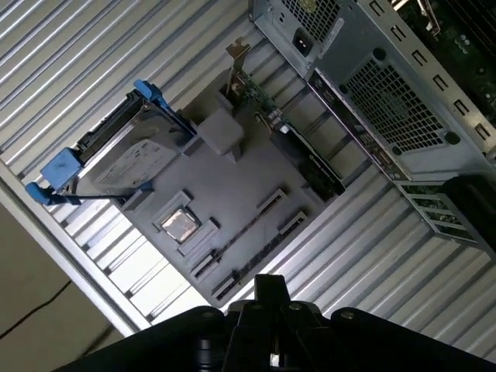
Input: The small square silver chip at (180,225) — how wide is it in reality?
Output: 3.4 cm
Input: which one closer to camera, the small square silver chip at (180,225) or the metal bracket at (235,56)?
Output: The metal bracket
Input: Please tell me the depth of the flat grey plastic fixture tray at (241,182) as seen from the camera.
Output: 36.9 cm
